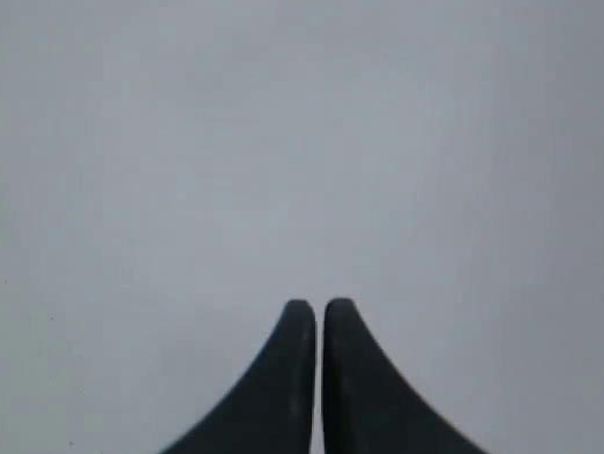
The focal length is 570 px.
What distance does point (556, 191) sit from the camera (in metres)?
0.585

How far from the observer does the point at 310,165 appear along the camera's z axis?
0.611m

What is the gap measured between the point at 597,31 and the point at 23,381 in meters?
0.742

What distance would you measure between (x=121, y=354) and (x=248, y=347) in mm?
151

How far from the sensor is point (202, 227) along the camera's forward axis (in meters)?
0.640

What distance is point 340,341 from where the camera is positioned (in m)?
0.099

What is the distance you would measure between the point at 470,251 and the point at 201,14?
15.05 inches

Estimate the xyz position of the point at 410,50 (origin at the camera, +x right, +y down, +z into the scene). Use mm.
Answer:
(112, -183, 576)

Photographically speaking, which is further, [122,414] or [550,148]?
[122,414]

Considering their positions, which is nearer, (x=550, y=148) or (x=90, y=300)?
(x=550, y=148)

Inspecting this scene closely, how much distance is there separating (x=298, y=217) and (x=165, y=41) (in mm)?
237

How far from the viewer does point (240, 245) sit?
63.8cm

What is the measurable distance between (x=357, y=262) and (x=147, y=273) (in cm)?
23.8

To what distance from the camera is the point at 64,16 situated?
0.613 metres

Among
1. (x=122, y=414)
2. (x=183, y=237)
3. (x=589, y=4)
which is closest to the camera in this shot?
(x=589, y=4)

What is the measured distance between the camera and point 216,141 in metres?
0.619

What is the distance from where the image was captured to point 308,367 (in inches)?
3.67

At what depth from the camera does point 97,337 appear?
0.683 m

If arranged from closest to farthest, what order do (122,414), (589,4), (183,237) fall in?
(589,4), (183,237), (122,414)

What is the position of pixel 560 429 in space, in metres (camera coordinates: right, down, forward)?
(0.282, 0.219, 0.633)

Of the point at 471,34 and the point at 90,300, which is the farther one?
the point at 90,300

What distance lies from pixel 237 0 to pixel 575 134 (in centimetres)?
37.7

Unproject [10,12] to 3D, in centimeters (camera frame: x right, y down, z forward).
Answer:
(-31.4, -23.3, 61.9)
